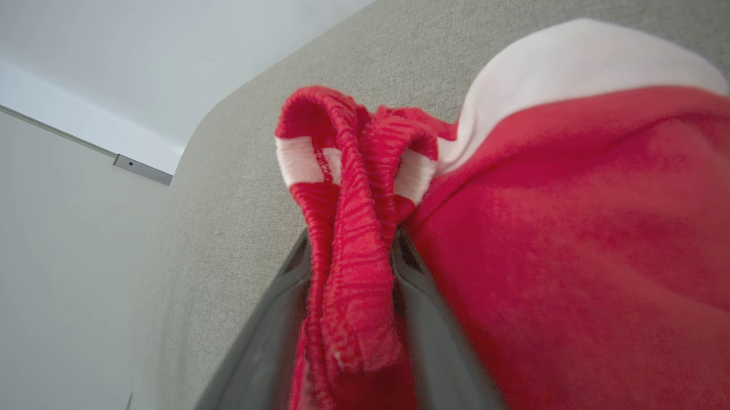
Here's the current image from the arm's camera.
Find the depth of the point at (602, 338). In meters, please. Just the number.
0.086
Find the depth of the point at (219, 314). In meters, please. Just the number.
0.237
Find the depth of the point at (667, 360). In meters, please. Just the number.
0.075
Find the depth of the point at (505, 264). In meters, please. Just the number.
0.104
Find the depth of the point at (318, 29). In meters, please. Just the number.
0.516
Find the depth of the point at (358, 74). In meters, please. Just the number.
0.239
